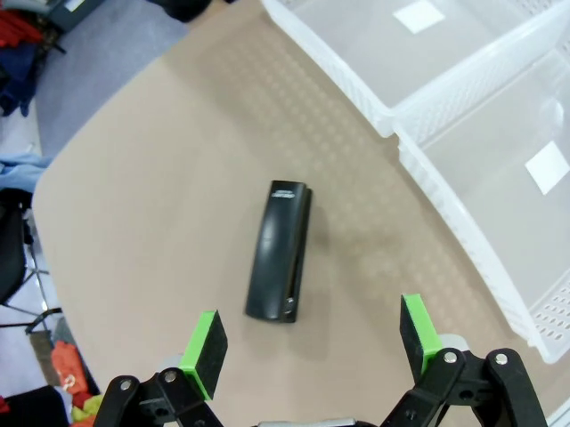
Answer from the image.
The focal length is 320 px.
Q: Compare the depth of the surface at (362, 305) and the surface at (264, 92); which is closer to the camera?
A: surface at (362, 305)
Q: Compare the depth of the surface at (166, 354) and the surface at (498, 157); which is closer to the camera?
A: surface at (498, 157)
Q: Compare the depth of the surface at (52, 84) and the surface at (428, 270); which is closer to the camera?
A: surface at (428, 270)
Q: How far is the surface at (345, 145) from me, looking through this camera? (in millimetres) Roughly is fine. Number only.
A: 288
